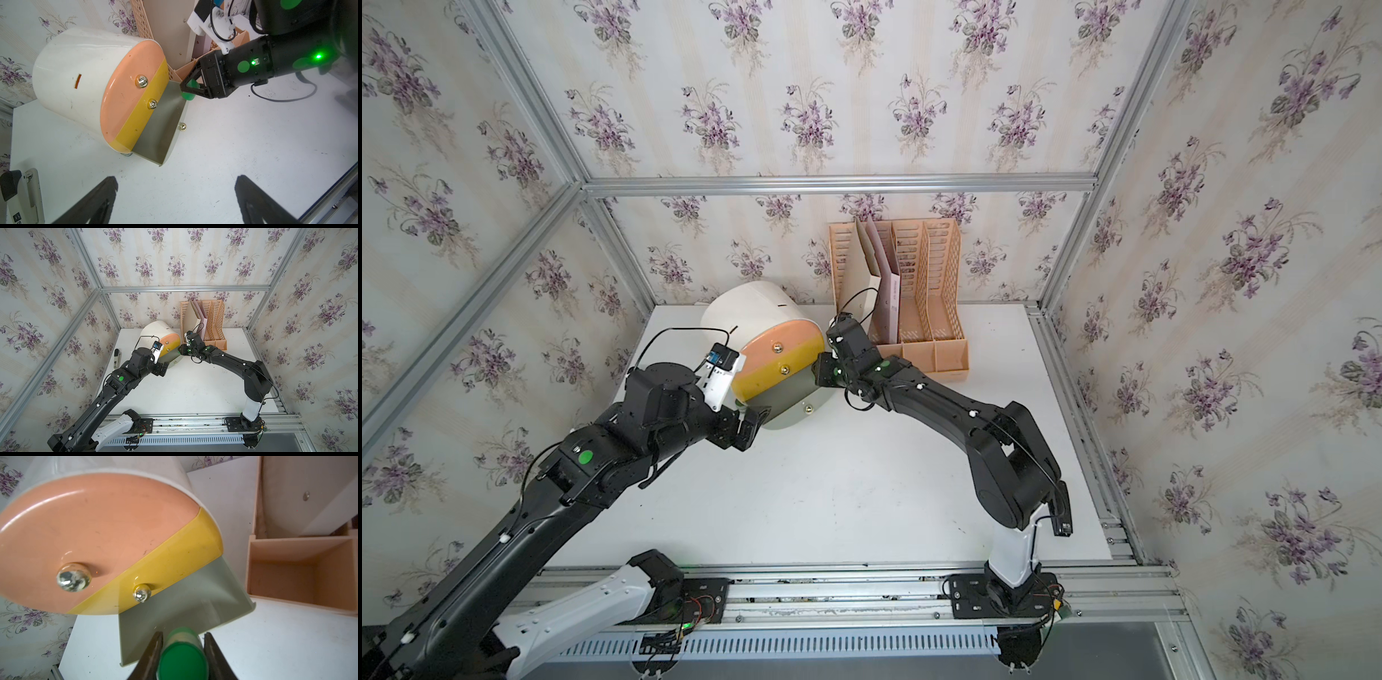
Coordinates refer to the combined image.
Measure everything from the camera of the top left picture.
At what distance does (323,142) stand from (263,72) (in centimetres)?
40.5

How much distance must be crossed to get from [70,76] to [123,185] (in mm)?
280

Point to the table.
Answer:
(232, 145)

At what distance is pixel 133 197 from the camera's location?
1.076 feet

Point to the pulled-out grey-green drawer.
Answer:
(161, 124)

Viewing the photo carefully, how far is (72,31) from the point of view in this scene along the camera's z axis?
23.8 centimetres

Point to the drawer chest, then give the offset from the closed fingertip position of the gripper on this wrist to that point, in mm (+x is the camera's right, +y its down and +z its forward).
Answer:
(77, 77), offset (-156, -99, 102)

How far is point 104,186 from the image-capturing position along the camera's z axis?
0.269 ft

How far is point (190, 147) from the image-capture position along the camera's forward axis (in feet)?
1.24

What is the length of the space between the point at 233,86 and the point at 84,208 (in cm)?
21.1

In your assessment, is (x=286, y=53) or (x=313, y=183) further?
(x=313, y=183)

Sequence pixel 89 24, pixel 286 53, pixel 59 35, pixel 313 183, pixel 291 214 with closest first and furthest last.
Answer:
pixel 286 53 → pixel 59 35 → pixel 291 214 → pixel 313 183 → pixel 89 24

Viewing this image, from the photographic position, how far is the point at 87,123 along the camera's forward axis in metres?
0.20

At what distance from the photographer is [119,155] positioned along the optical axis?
377mm

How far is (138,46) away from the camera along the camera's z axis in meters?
0.21

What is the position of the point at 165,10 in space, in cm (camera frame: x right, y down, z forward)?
(-3.2, -26.9, 36.3)

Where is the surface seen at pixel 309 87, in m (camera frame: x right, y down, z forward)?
(0.486, -0.077, 0.457)

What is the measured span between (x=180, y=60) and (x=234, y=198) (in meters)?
0.39

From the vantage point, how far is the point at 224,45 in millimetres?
187

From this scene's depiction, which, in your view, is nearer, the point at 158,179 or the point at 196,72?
the point at 196,72
